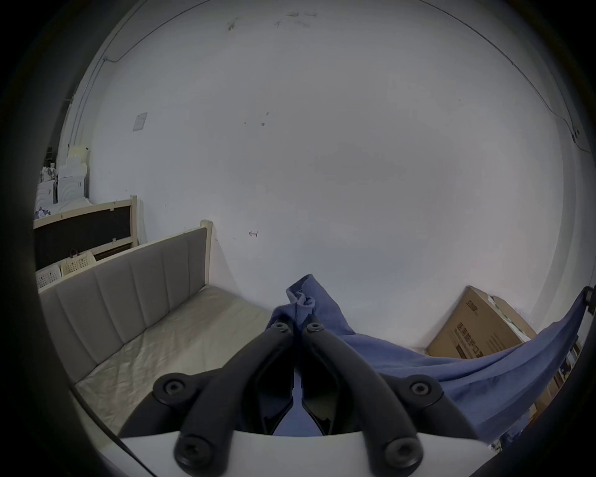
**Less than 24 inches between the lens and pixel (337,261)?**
Nope

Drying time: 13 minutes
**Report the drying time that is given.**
The drying time is 13 minutes.

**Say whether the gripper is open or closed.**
The gripper is closed, with its tips pinching the fabric.

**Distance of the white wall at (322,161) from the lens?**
Around 28.0 inches

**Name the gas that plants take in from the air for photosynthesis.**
Plants take in carbon dioxide for photosynthesis.

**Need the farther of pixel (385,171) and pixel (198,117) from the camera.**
Pixel (198,117)

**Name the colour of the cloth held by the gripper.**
The cloth is blue.

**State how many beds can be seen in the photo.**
One bed.

